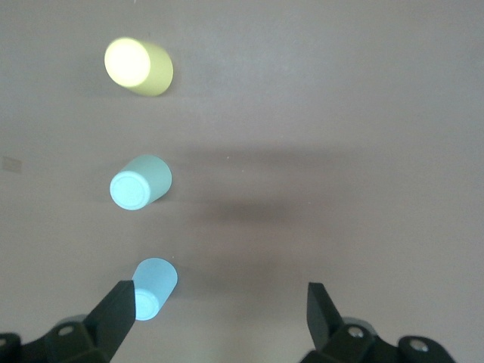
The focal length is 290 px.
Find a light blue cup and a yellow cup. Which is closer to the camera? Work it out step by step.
Light blue cup: at (144, 181), depth: about 39.4 cm
Yellow cup: at (140, 66), depth: about 35.4 cm
Compare the depths: 35.4 < 39.4
Closer: yellow cup
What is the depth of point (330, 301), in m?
0.13
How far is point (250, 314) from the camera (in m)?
0.54
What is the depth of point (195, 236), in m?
0.50
